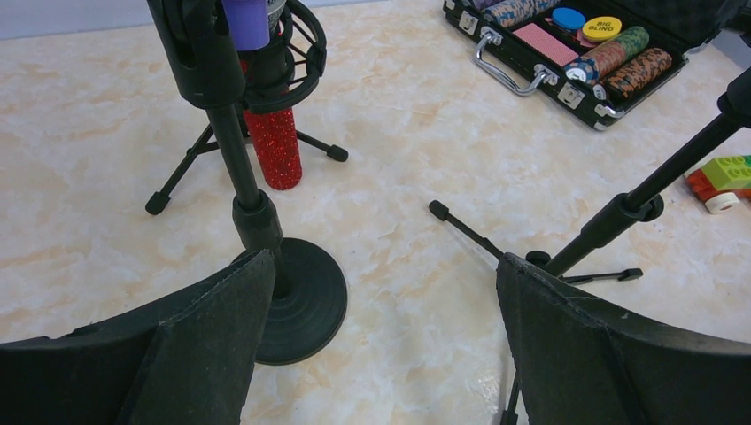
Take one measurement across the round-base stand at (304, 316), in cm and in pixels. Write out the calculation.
Actual size ≈ 9.9 cm
Endpoints: (294, 362), (320, 248)
Size in the image = √((320 - 294)² + (362 - 248)²) = 117 px
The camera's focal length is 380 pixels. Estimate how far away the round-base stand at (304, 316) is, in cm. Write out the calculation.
Depth = focal length · actual size / size in the image = 380 · 9.9 / 117 = 32.2 cm
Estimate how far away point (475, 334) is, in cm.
33.3
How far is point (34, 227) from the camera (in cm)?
34.4
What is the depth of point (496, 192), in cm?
41.9
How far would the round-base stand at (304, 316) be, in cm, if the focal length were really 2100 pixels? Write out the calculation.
Depth = focal length · actual size / size in the image = 2100 · 9.9 / 117 = 177.7 cm
